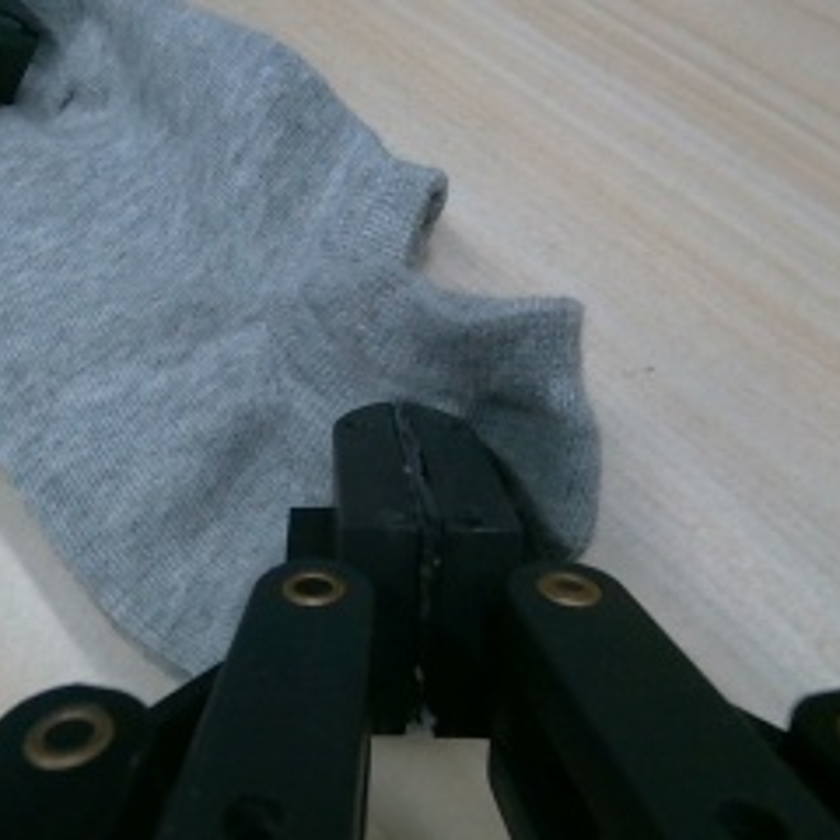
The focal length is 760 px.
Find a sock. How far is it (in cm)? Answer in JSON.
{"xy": [166, 299], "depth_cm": 13.4}
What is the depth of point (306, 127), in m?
0.118
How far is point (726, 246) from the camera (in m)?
0.132
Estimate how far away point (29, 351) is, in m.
0.120
